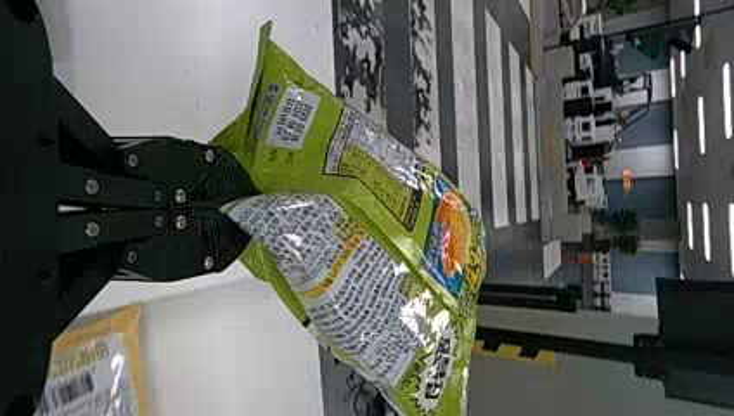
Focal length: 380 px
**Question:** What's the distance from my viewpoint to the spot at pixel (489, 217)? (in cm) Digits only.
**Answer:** 366

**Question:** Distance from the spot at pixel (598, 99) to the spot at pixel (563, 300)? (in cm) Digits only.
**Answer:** 831

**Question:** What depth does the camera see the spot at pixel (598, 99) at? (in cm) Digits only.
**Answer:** 841

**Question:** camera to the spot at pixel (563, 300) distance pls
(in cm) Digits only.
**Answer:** 181

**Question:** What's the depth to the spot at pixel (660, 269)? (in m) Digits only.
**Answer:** 11.85

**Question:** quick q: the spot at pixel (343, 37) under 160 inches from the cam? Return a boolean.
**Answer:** true

